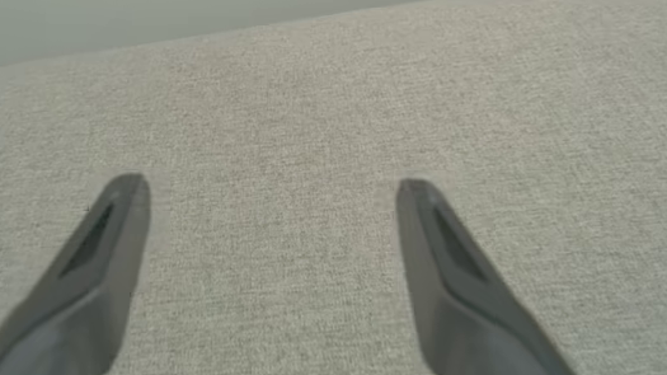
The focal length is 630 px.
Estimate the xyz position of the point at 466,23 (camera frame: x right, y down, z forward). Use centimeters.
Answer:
(7.8, -9.7, 37.5)

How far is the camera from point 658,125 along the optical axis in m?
0.281

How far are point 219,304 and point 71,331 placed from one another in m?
0.150

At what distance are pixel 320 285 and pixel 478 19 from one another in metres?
0.222

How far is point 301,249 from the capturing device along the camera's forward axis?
0.237 metres

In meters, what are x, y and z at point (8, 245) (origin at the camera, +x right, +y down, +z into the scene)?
(-0.136, 0.025, 0.249)

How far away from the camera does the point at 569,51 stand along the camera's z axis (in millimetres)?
333

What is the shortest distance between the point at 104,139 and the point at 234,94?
2.83 inches

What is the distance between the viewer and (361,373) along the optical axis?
7.86 inches

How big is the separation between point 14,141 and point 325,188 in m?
0.171

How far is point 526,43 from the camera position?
1.127ft

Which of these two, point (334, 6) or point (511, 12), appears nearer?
point (511, 12)

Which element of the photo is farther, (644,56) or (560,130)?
(644,56)

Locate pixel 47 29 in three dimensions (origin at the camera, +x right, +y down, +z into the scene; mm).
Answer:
(-298, -164, 608)

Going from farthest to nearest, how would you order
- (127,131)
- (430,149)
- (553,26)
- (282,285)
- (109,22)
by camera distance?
1. (109,22)
2. (553,26)
3. (127,131)
4. (430,149)
5. (282,285)

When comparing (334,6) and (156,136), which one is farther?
(334,6)

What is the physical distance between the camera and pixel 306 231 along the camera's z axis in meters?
0.244

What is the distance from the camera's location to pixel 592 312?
212 mm

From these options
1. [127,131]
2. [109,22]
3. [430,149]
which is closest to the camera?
[430,149]

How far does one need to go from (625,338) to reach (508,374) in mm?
146

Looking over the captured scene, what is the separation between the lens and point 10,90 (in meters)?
0.360

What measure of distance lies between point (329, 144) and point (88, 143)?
0.123 meters

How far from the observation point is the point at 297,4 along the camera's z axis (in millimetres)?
608
